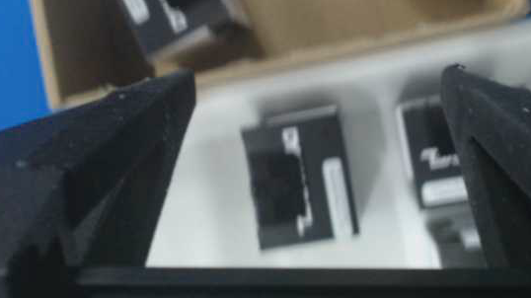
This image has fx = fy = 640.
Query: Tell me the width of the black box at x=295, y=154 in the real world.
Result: 4.6 cm
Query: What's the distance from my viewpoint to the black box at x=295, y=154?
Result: 29.8 cm
